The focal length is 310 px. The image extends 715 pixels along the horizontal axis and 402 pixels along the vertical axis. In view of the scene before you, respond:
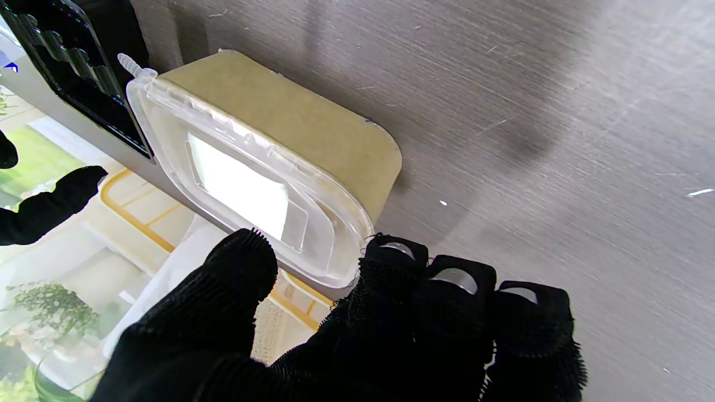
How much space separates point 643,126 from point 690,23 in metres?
0.035

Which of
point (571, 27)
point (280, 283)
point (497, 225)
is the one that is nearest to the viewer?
point (571, 27)

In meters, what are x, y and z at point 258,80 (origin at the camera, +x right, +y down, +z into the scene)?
(-0.052, -0.077, 0.177)

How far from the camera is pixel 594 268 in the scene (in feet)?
0.560

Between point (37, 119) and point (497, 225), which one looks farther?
point (37, 119)

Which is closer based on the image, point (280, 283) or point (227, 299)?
point (227, 299)

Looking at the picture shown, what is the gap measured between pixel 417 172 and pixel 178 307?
147 mm

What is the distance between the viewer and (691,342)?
0.170 m

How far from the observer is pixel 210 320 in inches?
3.19

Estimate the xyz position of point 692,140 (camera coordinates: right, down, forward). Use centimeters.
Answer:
(12.4, -2.6, 10.8)

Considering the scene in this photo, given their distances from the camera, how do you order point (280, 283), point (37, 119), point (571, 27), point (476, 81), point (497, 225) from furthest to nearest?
point (37, 119) → point (280, 283) → point (497, 225) → point (476, 81) → point (571, 27)

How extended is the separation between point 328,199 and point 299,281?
29.6 cm

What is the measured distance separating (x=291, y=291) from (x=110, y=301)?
0.212m

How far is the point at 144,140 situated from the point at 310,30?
0.225 meters

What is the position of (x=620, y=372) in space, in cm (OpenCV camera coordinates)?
(20.1, 11.8, 22.3)

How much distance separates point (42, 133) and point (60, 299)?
12.57 inches

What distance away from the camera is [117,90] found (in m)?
0.246

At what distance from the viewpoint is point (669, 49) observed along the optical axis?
9.5 cm

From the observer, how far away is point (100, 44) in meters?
0.209

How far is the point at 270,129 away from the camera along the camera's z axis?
0.149 meters

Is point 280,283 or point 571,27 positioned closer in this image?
point 571,27

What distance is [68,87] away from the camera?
30.9 cm

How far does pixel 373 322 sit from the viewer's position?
9.5cm
